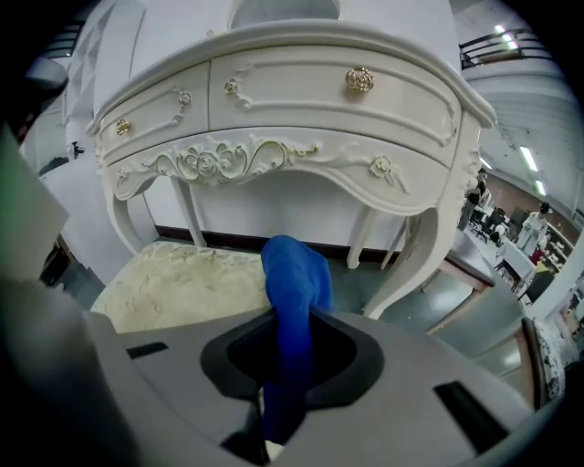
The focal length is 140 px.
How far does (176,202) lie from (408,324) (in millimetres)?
1446

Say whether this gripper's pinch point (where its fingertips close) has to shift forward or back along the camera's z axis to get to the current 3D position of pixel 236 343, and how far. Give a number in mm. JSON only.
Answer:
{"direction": "back", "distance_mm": 51}

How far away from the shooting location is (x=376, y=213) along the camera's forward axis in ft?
1.75

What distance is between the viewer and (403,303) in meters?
0.56

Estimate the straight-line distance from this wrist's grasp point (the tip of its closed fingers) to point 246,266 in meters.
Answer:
0.10

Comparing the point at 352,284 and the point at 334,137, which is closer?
the point at 334,137

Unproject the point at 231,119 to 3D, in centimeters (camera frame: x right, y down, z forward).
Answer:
(-8.7, -16.3, 14.7)

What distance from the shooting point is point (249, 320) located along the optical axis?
3.02 inches

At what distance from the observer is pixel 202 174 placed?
0.18 m

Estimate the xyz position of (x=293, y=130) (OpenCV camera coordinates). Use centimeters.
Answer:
(-0.1, -13.4, 14.9)

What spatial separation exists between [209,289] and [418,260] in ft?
1.31

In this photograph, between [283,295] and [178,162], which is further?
[178,162]

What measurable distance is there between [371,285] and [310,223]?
0.48m

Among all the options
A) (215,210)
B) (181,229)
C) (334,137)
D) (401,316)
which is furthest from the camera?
(181,229)

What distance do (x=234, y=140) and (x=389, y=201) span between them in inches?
9.10

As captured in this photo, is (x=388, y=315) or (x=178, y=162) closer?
(x=178, y=162)

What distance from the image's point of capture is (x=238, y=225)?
762mm

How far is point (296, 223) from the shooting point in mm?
724

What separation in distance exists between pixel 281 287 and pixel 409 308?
80.7 cm

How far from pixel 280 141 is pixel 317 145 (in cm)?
4.7

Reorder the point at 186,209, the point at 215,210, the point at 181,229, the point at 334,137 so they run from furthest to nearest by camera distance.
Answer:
the point at 181,229
the point at 215,210
the point at 186,209
the point at 334,137

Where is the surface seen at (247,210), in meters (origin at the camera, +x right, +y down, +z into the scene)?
(-0.244, -0.140, 0.700)

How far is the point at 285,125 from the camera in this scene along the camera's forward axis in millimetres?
147

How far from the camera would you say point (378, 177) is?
0.502 feet

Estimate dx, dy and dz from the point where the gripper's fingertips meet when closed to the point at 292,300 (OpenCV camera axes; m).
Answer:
(0.006, -0.008, -0.014)

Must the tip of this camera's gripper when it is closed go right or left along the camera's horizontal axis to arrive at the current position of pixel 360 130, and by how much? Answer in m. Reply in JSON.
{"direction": "right", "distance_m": 0.087}

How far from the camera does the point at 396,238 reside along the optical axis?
25.53 inches
